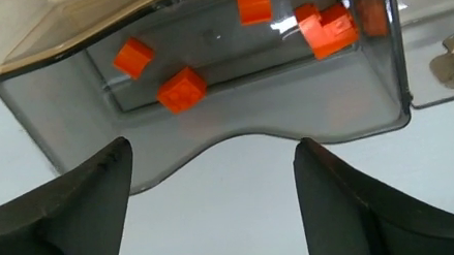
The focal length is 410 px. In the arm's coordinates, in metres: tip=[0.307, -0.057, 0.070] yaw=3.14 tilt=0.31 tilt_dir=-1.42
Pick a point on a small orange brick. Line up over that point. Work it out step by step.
Small orange brick: pixel (255, 9)
Where the gripper would land: (220, 45)
Gap right in the image ≈ 0.018 m
Gap up in the image ≈ 0.024 m
Image right, in the arm's axes = (cos(yaw), sin(yaw)) = (cos(3.14), sin(3.14)) = (-1.000, 0.002)
Image up, in the arm's axes = (-sin(yaw), cos(yaw)) = (-0.002, -1.000)
Move = gap right * image right + gap up * image up = 0.018 * (-1.000, 0.002) + 0.024 * (-0.002, -1.000) = (-0.018, -0.024) m
Target = tip + move = (0.307, -0.057) + (-0.018, -0.024) = (0.289, -0.081) m
Distance to move = sqrt((-0.018)^2 + (-0.024)^2) = 0.030 m
Lined up before moving (within 0.02 m)? 0.030 >= 0.02, so no
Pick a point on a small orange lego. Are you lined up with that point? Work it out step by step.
Small orange lego: pixel (184, 91)
Where the gripper would land: (220, 45)
Gap right in the image ≈ -0.020 m
Gap up in the image ≈ -0.021 m
Image right, in the arm's axes = (cos(yaw), sin(yaw)) = (cos(3.14), sin(3.14)) = (-1.000, 0.002)
Image up, in the arm's axes = (-sin(yaw), cos(yaw)) = (-0.002, -1.000)
Move = gap right * image right + gap up * image up = -0.020 * (-1.000, 0.002) + (-0.021) * (-0.002, -1.000) = (0.020, 0.021) m
Target = tip + move = (0.307, -0.057) + (0.020, 0.021) = (0.327, -0.036) m
Distance to move = sqrt(0.020^2 + 0.021^2) = 0.029 m
Lined up (within 0.02 m)? 0.029 >= 0.02, so no
